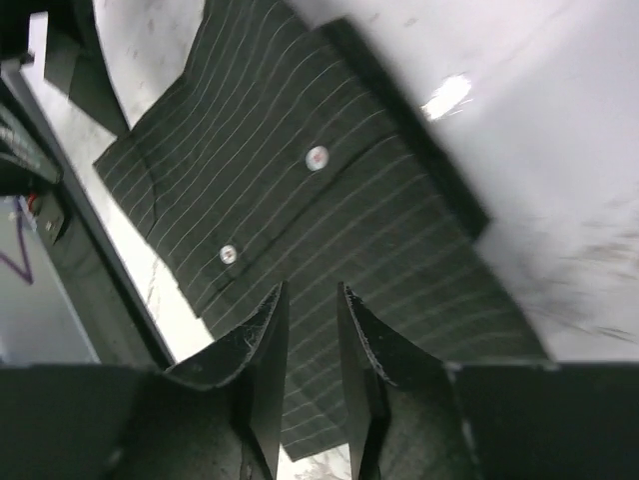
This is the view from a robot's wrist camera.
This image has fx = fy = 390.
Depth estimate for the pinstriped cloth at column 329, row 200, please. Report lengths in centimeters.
20.8 cm
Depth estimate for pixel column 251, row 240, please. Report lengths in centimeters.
23.7 cm
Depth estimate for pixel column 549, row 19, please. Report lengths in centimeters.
17.6 cm
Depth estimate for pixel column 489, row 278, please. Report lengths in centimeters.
18.8 cm
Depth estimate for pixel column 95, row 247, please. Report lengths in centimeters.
46.2 cm
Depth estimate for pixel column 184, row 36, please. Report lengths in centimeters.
31.3 cm
